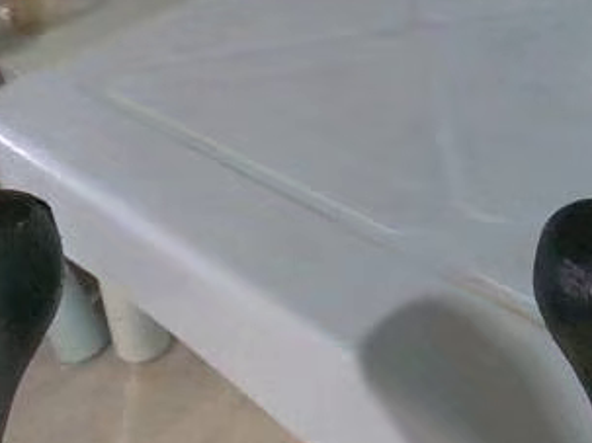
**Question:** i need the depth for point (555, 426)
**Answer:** 0.140 m.

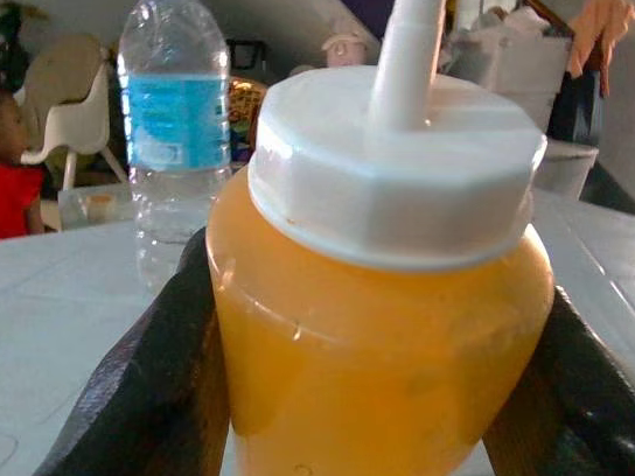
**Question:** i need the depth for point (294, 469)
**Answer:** 0.073 m.

